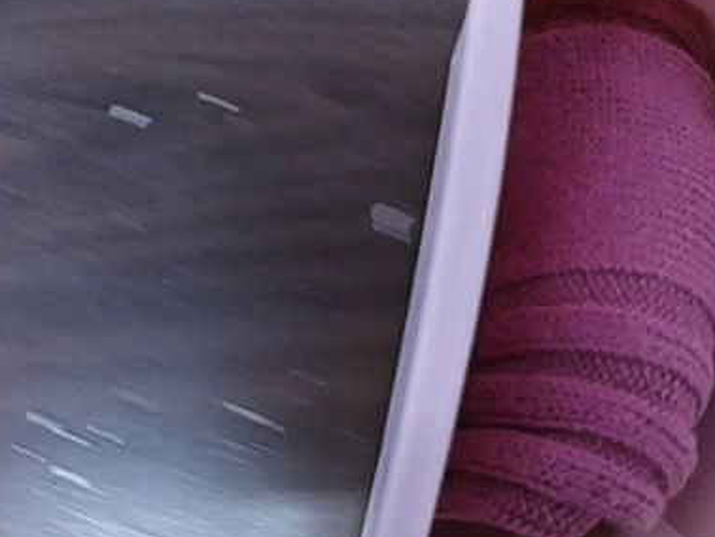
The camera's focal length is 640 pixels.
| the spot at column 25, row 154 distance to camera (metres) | 0.143 |
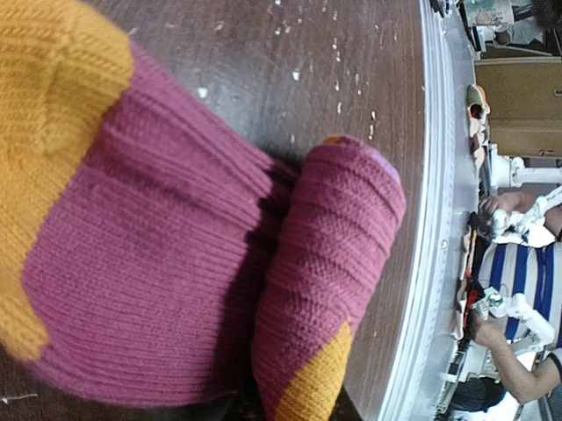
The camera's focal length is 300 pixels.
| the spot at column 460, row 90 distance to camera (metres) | 0.389 |
